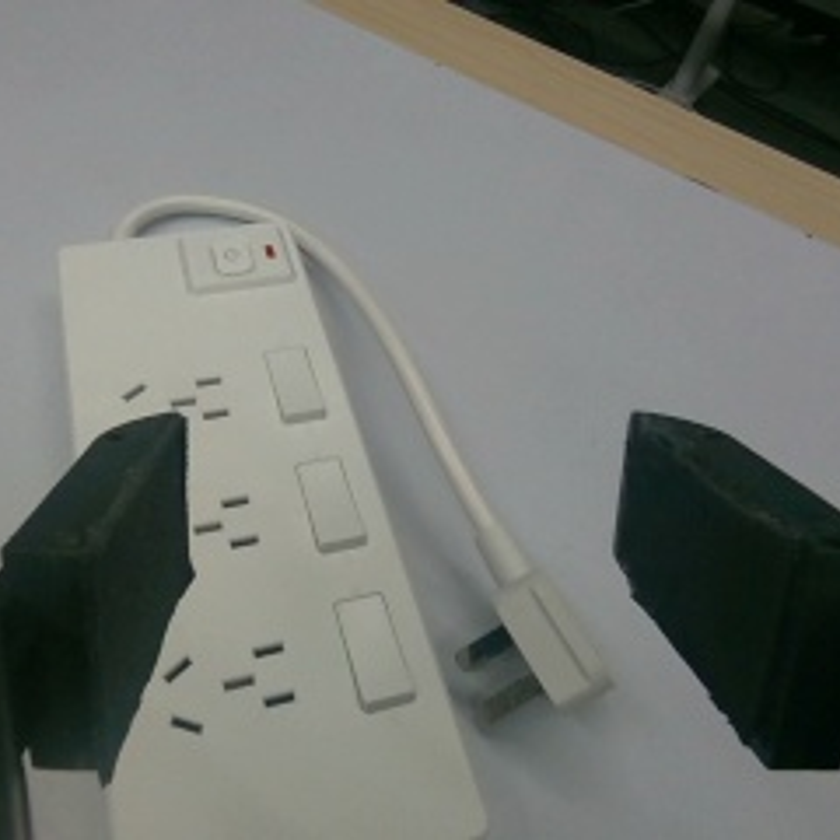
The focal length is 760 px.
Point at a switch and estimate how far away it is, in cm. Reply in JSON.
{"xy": [376, 656], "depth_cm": 19.6}
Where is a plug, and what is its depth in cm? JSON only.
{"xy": [540, 631], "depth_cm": 19.7}
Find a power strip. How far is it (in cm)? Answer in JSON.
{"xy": [292, 743], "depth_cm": 18.4}
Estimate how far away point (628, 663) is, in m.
0.228
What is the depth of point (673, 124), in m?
0.417
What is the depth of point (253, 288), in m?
0.264
